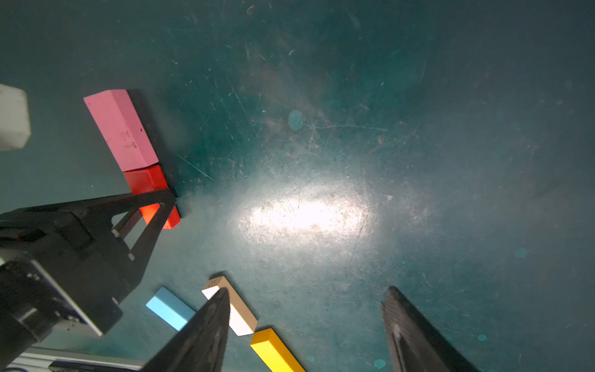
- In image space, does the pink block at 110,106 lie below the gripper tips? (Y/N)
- N
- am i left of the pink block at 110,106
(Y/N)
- N
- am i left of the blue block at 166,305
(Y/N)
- N
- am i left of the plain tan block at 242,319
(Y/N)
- N
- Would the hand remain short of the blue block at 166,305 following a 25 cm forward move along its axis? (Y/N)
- N
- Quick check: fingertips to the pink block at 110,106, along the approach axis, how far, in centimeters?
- 11.2 cm
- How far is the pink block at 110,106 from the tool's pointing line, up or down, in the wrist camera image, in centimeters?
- up 6.5 cm
